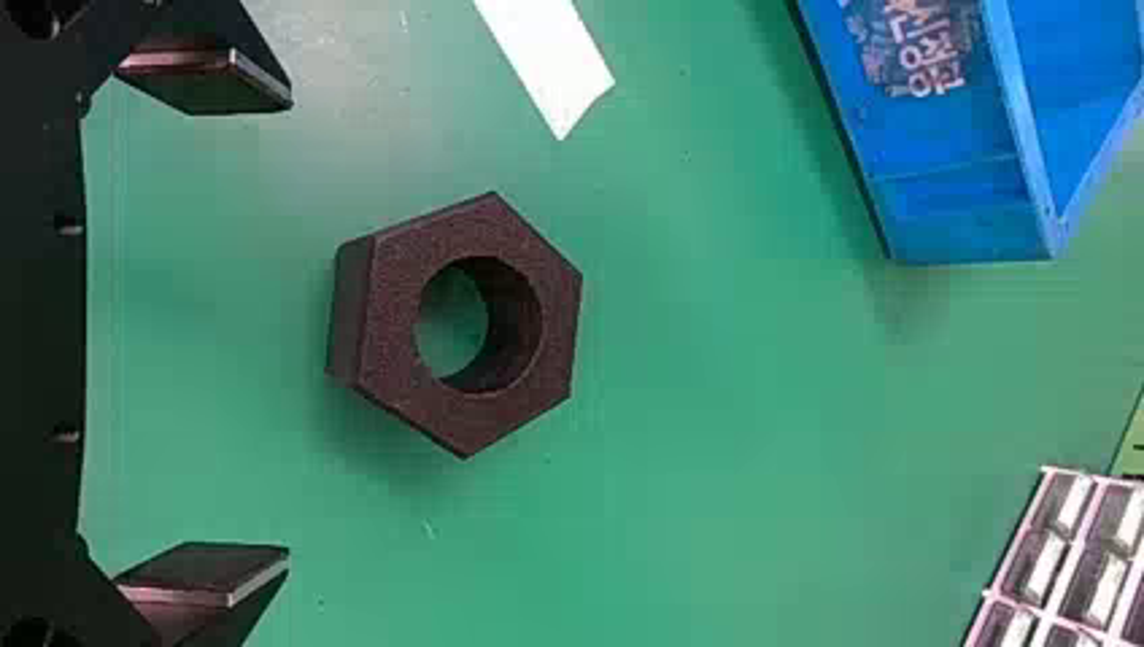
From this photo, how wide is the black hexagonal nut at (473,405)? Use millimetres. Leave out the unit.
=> 93
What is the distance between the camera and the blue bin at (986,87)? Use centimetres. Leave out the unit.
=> 33.0
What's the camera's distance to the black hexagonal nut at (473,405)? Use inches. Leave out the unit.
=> 8.4
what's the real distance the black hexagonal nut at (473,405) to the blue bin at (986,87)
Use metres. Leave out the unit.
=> 0.340
